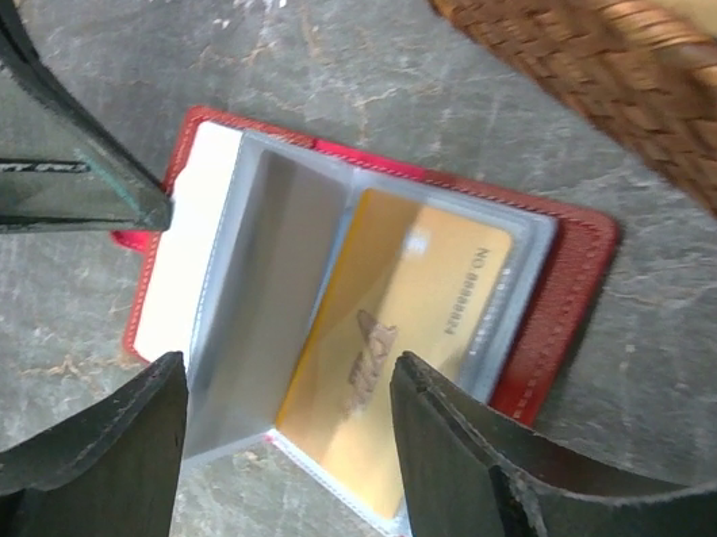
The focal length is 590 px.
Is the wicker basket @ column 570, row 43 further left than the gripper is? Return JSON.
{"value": false}
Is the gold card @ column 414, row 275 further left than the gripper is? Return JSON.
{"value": false}
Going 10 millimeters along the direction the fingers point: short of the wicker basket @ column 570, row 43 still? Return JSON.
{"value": true}
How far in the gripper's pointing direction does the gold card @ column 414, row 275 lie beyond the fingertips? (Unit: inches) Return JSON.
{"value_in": 1.1}
